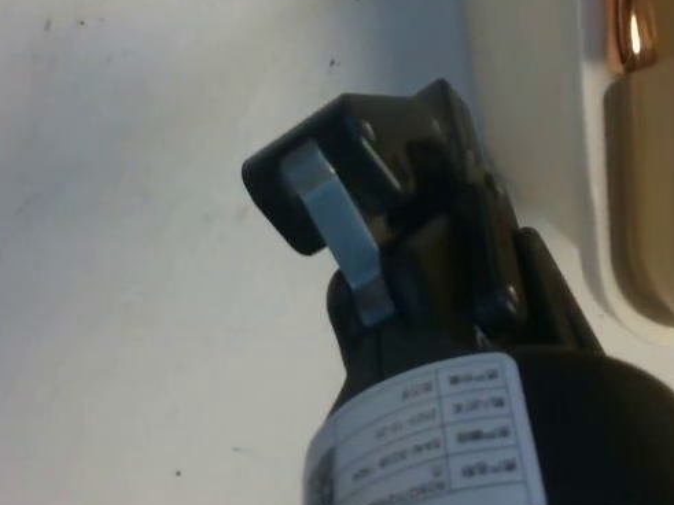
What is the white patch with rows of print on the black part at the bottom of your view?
It is a printed label stuck onto the black part.

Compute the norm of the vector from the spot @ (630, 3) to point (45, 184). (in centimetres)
That's roughly 25.5 cm.

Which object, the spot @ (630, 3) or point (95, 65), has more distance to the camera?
The more distant is point (95, 65).

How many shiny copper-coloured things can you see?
One

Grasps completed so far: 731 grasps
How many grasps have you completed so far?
731 grasps

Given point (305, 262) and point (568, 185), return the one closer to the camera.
I'd say point (568, 185).

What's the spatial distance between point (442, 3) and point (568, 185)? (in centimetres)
12.3 cm or so.

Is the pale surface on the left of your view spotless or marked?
Marked with small specks

